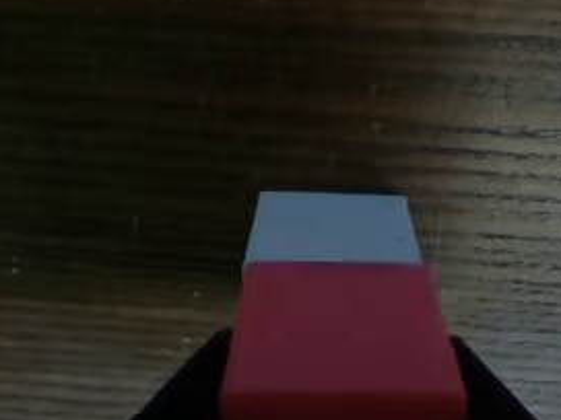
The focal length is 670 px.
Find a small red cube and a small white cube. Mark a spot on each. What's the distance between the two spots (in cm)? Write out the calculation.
Small red cube: pixel (345, 363), depth: about 7.4 cm
Small white cube: pixel (335, 227), depth: about 10.4 cm
Difference across the image: about 1.1 cm
Depth difference = 10.4 - 7.4 = 3.0 cm
Straight-line distance = sqrt(difference across the image^2 + depth difference^2) = sqrt(1.1^2 + 3.0^2) = 3.2 cm
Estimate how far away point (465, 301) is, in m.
0.125
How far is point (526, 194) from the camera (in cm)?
11.9
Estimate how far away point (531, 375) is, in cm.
13.0
